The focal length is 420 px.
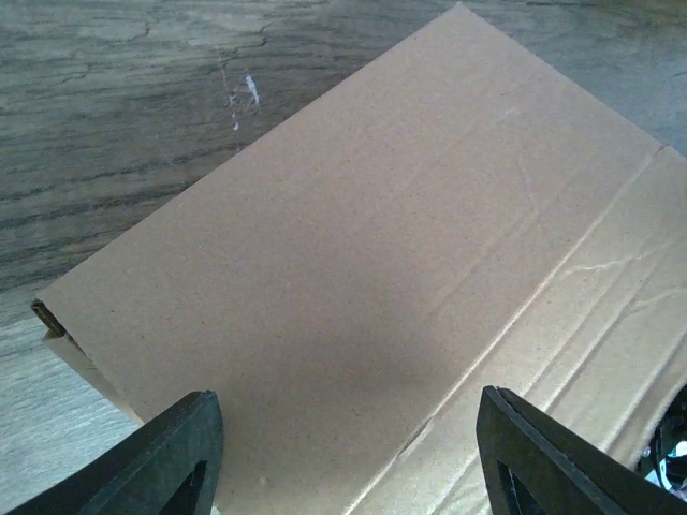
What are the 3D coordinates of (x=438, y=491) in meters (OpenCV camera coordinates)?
(0.022, 0.056, 0.101)

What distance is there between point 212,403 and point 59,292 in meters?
0.052

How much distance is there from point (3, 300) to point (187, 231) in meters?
0.079

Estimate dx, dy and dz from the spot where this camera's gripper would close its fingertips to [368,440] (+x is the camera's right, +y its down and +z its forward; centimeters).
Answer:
(0.4, 0.9, 0.6)

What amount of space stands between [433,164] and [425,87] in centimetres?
3.1

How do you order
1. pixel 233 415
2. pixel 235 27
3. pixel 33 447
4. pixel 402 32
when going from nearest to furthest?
pixel 233 415
pixel 33 447
pixel 235 27
pixel 402 32

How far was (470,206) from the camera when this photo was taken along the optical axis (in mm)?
127

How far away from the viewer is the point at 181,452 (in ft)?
0.241

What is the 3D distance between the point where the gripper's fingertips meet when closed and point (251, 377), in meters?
0.026

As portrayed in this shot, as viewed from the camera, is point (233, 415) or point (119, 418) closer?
point (233, 415)

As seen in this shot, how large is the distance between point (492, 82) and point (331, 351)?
0.354ft

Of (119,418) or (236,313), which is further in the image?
(119,418)

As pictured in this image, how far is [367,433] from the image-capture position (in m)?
0.102

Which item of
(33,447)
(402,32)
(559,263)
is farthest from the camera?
(402,32)

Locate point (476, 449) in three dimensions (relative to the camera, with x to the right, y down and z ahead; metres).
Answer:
(0.033, 0.048, 0.106)

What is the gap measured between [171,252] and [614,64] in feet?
1.128

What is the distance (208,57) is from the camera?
0.164 meters

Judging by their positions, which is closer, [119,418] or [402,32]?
[119,418]

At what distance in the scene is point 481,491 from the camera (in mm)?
103

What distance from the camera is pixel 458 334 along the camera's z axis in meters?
0.113

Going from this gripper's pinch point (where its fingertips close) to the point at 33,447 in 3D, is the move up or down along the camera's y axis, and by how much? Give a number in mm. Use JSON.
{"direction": "down", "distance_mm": 31}

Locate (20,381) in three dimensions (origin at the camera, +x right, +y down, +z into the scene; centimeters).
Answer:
(-11.2, 4.1, 14.2)

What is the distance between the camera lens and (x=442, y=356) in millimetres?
111

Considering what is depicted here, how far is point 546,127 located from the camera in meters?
0.142

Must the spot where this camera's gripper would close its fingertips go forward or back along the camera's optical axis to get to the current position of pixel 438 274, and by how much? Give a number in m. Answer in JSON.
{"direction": "forward", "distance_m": 0.023}

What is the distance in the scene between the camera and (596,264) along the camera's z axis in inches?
4.99

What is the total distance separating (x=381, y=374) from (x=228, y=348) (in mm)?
39
